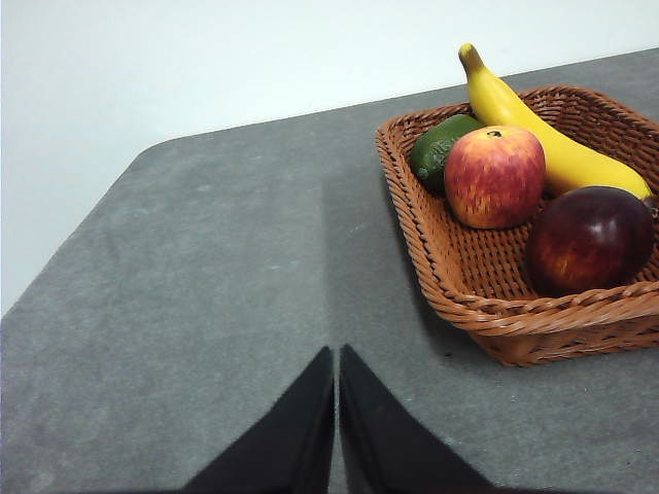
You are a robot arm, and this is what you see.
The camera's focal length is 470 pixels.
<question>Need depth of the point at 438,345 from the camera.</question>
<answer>It's about 276 millimetres away.</answer>
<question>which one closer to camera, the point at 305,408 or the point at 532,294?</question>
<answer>It's the point at 305,408.</answer>
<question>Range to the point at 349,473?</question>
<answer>About 112 millimetres.</answer>
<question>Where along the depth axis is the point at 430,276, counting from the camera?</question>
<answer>Approximately 231 millimetres.</answer>
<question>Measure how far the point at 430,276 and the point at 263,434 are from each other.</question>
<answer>Roughly 163 millimetres.</answer>
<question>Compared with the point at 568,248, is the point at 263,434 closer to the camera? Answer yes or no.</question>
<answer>yes</answer>
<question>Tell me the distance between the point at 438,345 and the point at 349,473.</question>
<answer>173 millimetres</answer>
